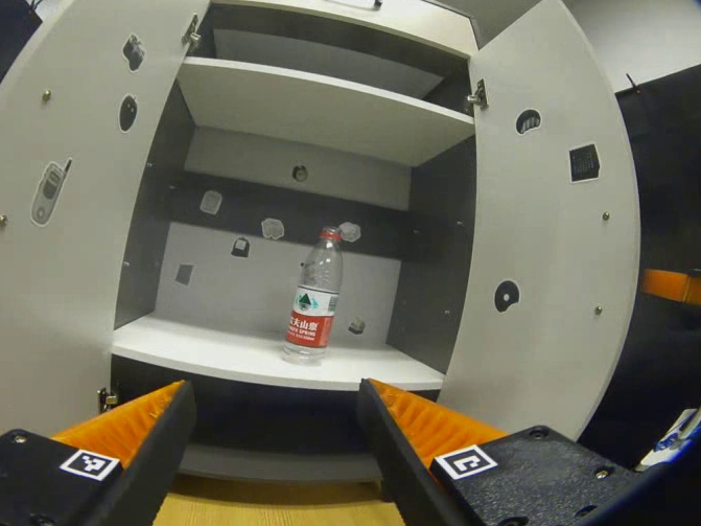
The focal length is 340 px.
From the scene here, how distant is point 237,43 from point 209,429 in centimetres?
84.8

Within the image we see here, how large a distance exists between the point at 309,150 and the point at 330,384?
1.711 feet

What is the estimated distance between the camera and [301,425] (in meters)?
0.623

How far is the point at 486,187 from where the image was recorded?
45.0 centimetres

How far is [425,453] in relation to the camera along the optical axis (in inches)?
3.73

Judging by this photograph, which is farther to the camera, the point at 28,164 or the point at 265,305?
the point at 265,305

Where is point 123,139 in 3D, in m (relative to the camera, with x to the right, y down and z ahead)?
(-0.219, -0.135, 0.250)

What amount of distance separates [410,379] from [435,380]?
0.132ft

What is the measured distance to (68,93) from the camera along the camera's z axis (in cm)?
13.4

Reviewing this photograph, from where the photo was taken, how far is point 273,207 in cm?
65.8

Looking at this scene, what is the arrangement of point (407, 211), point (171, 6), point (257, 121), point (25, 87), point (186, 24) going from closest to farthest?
point (25, 87) < point (171, 6) < point (186, 24) < point (257, 121) < point (407, 211)

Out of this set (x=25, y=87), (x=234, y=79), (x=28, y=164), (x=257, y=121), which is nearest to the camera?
(x=25, y=87)

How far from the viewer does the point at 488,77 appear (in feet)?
1.388

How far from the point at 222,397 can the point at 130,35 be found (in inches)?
29.28

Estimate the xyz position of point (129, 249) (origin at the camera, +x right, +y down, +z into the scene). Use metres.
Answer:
(-0.302, -0.014, 0.386)

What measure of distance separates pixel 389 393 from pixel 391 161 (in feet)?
2.150

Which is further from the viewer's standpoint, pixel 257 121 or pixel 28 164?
pixel 257 121

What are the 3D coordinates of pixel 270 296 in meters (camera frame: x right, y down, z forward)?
(-0.161, 0.080, 0.664)

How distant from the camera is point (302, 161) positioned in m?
0.666

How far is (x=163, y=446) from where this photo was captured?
9.3 cm

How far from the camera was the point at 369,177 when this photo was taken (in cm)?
71.0

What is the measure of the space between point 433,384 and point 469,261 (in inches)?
8.31
